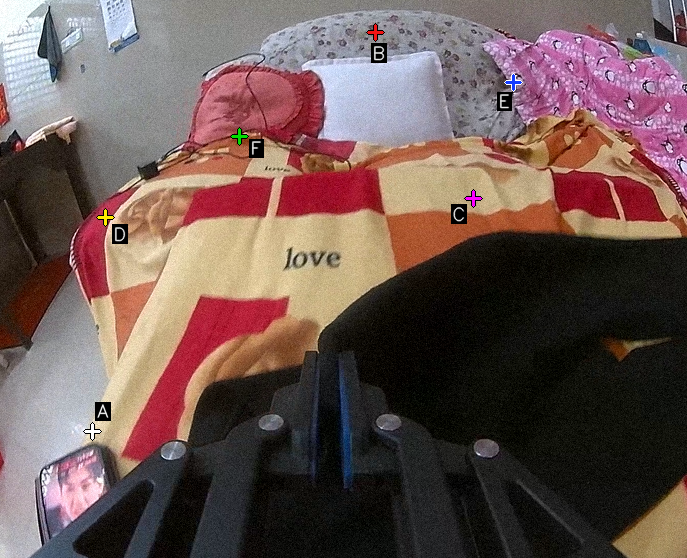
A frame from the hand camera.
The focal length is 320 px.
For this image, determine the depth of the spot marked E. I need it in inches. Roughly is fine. 29
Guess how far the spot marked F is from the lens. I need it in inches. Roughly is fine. 29
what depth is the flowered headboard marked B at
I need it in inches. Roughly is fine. 31
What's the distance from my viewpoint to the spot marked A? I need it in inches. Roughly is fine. 6
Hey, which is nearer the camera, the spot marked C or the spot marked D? spot marked C
